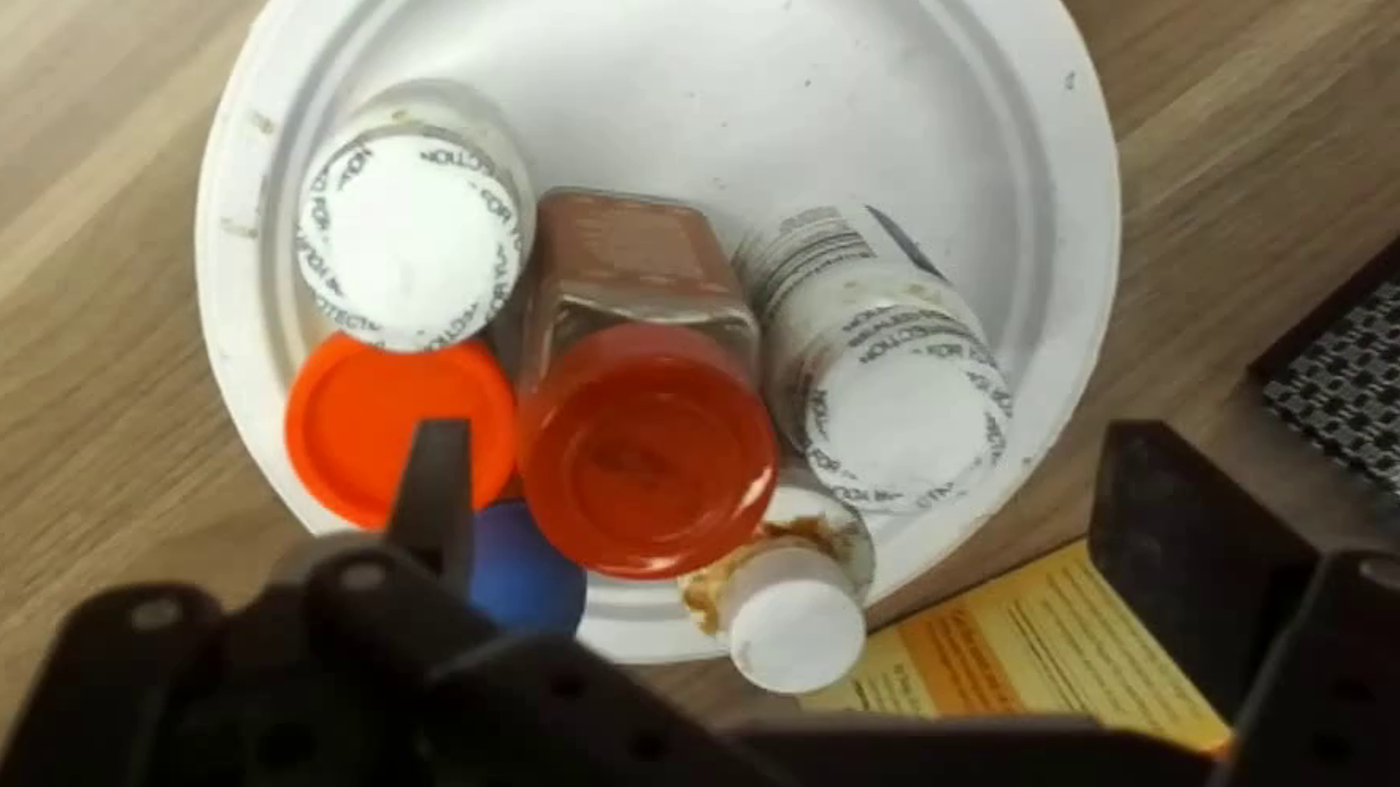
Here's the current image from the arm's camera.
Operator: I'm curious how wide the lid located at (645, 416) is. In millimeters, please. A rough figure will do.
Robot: 44 mm.
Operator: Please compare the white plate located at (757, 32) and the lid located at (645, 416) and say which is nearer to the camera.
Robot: The lid.
